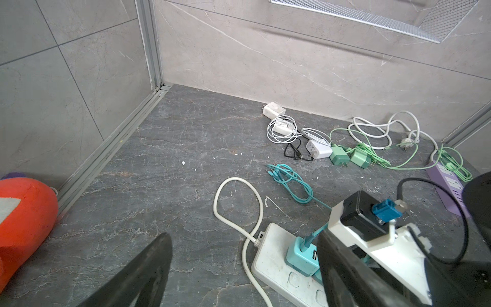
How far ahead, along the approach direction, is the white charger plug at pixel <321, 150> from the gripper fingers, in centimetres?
34.9 centimetres

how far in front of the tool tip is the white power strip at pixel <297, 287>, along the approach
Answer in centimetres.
7.4 centimetres

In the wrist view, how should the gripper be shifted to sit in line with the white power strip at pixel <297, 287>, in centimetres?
7.7 centimetres to the right; 19.5 centimetres down

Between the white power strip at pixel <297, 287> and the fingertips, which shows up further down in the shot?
the white power strip at pixel <297, 287>

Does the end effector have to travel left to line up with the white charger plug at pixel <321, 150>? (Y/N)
N

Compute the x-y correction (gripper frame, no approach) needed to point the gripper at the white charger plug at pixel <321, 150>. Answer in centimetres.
21.2 centimetres to the right; 13.4 centimetres down

